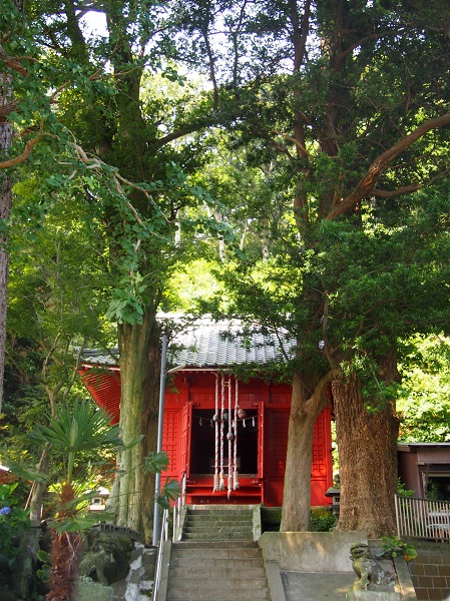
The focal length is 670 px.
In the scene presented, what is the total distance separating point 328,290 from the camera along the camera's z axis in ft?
41.2

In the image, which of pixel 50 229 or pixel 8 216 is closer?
pixel 8 216

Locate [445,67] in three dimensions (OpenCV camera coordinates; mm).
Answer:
(4511, -4768, 13680)

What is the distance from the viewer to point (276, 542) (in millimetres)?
12617

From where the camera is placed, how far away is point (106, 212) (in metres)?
14.4

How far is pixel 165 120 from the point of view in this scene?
1608cm

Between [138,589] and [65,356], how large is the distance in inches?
250

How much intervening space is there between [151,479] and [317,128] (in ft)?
27.2

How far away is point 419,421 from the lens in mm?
22328

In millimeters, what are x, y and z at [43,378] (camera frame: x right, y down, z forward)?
(-4133, 1770, 15234)

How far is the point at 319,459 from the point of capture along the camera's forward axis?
1808 centimetres

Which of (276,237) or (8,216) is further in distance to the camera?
(276,237)

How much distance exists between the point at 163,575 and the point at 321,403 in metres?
4.60

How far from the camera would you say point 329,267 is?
12.2m

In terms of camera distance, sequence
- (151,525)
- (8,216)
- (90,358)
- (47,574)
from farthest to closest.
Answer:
(90,358), (151,525), (47,574), (8,216)

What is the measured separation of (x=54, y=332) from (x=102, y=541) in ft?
17.7

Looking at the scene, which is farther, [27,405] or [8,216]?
[27,405]

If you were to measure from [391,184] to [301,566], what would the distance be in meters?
8.23

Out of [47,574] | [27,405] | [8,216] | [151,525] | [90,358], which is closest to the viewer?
[8,216]

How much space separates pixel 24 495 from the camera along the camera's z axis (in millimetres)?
21500

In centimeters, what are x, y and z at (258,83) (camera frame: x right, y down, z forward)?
(75, -492, 1515)

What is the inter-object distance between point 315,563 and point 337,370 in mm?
3603

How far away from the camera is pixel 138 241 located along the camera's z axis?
8344 millimetres
